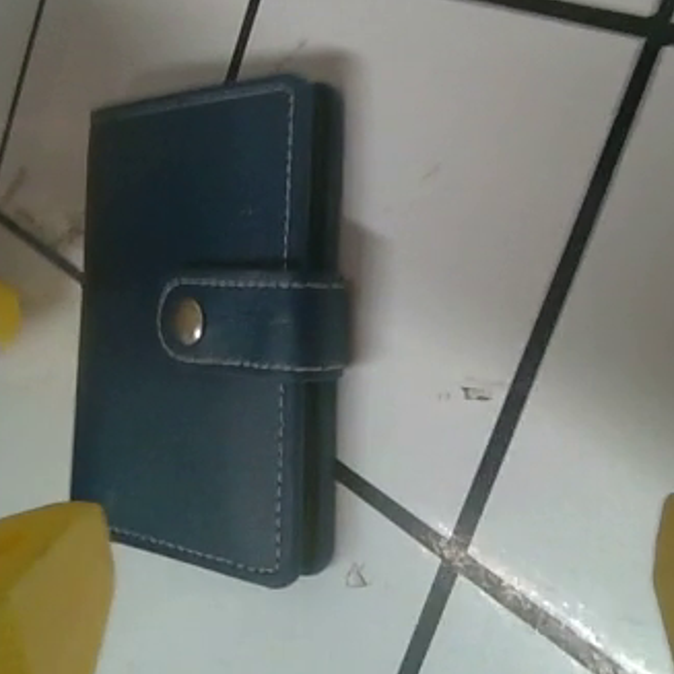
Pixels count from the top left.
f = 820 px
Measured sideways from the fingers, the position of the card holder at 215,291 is 0.033 m to the left.
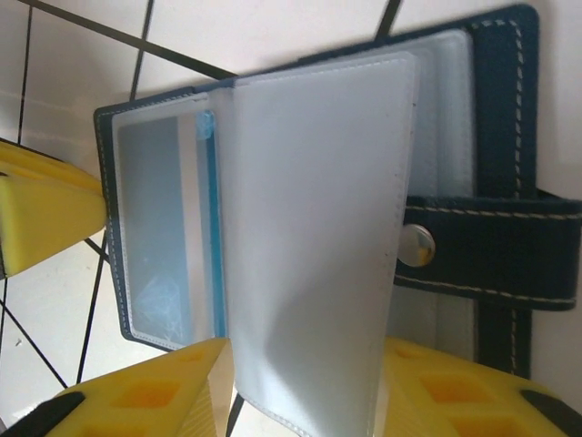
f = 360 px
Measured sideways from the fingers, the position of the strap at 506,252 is 0.041 m to the right.
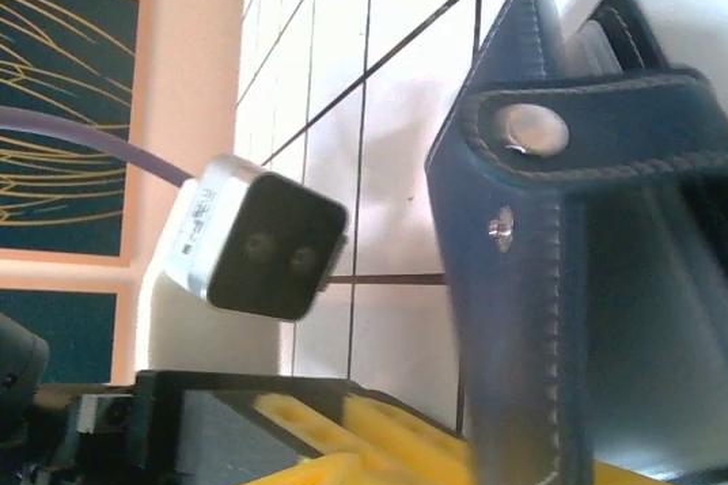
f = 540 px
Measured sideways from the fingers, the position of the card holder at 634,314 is 0.036 m to the right.
